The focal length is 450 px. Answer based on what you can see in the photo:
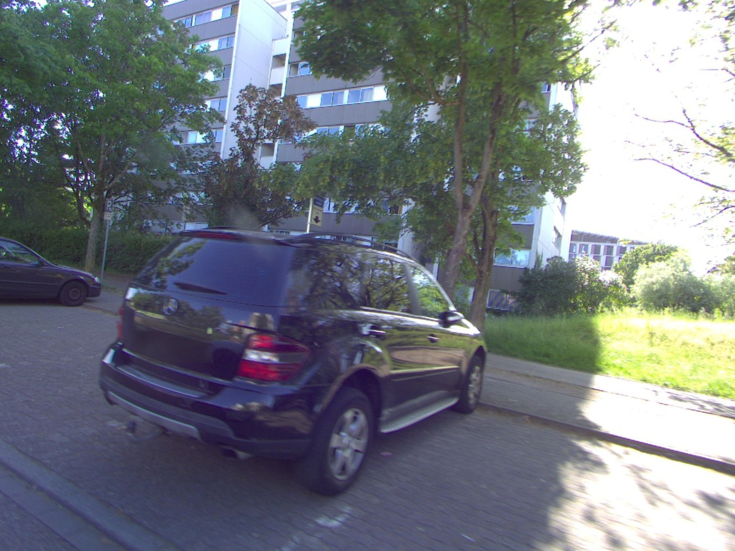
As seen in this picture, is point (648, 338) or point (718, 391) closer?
point (718, 391)

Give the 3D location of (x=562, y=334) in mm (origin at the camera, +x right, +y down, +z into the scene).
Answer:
(6087, 1797, 14326)

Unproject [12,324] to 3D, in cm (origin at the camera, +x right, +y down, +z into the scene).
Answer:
(-598, 79, 743)

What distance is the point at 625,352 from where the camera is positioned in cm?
1239

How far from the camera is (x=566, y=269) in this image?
30.9 meters

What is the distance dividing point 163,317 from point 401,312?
1841 mm

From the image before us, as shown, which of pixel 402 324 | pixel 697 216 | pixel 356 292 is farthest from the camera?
pixel 697 216

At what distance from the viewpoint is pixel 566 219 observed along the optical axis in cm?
4391

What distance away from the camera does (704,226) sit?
48.0 ft

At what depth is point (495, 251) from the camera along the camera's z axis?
15576 millimetres

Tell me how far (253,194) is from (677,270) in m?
47.0

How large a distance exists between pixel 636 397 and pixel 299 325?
754 centimetres

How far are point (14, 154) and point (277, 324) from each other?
30830mm

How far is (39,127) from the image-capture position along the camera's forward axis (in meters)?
22.8

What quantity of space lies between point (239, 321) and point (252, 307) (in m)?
0.17

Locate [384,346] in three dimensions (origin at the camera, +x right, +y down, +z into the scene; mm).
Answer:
(123, 518, 3399)

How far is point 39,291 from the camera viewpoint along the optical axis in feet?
31.4

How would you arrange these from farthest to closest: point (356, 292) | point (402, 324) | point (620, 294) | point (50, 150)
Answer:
1. point (620, 294)
2. point (50, 150)
3. point (402, 324)
4. point (356, 292)

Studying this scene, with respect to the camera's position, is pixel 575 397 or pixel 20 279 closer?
pixel 575 397

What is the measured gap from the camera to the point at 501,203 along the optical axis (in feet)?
46.1

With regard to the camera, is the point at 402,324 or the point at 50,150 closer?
the point at 402,324

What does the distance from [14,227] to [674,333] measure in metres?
31.5

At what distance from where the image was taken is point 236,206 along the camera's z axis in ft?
58.7
